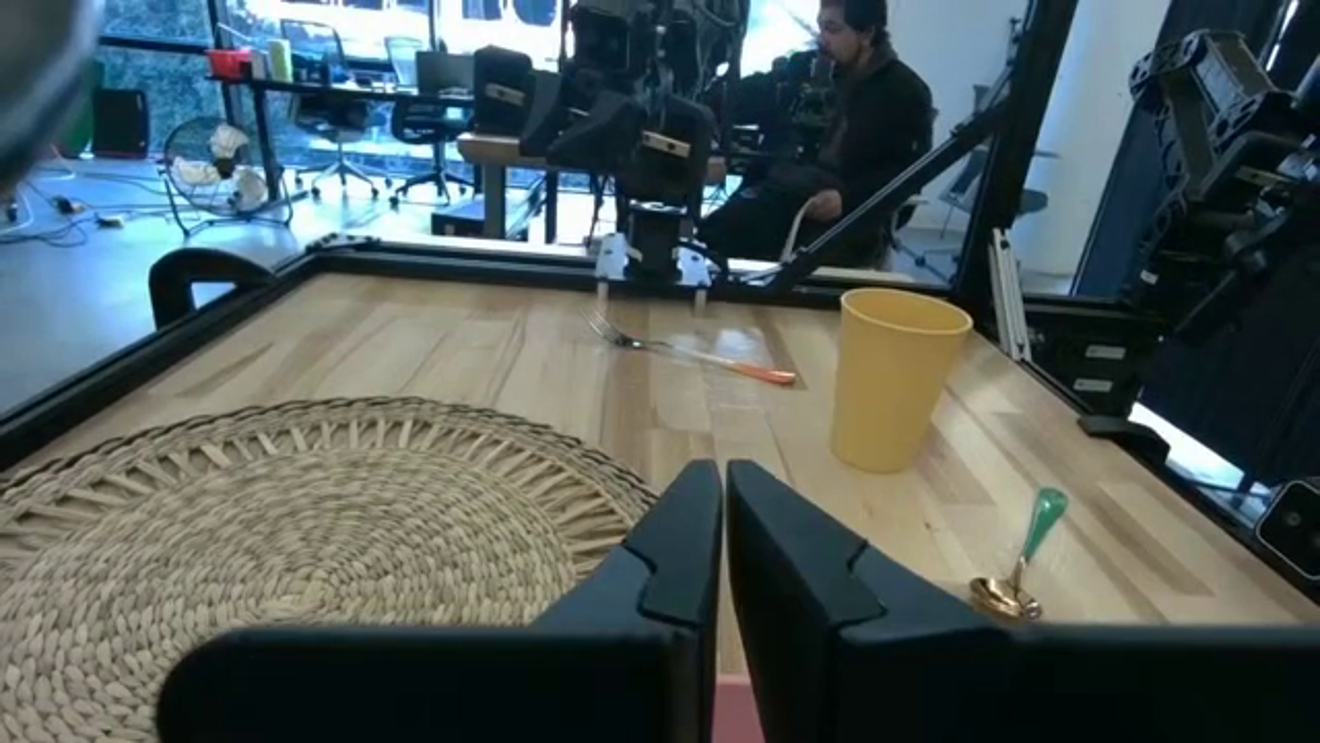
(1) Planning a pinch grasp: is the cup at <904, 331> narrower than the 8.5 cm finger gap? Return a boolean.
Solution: True
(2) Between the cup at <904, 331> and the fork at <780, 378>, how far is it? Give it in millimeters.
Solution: Around 188 mm.
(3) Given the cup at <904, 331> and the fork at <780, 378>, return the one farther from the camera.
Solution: The fork.
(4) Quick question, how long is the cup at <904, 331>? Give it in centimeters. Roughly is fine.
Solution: Around 12 cm.
